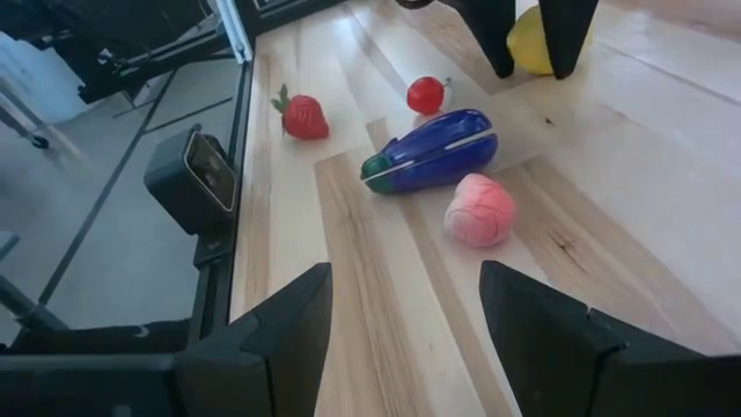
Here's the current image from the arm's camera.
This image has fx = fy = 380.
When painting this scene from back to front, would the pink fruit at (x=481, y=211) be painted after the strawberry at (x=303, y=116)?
yes

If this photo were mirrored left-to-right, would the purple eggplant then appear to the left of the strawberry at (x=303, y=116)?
yes

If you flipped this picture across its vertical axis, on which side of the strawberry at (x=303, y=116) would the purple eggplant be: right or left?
left

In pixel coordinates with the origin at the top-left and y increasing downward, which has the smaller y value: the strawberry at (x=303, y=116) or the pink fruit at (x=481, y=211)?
the strawberry

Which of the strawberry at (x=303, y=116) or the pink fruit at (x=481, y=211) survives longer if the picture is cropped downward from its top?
the pink fruit

